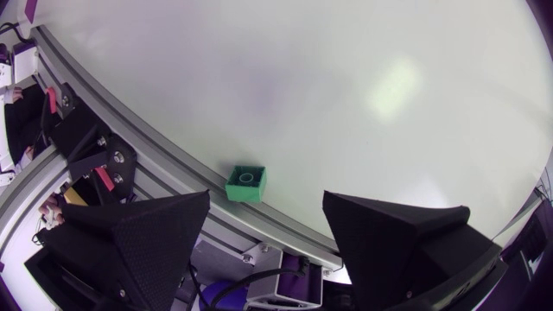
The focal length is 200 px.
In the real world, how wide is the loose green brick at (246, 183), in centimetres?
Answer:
3.5 cm.
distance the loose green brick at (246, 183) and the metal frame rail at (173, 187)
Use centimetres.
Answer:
7.2 cm.
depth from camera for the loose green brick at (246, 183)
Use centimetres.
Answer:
17.5 cm.
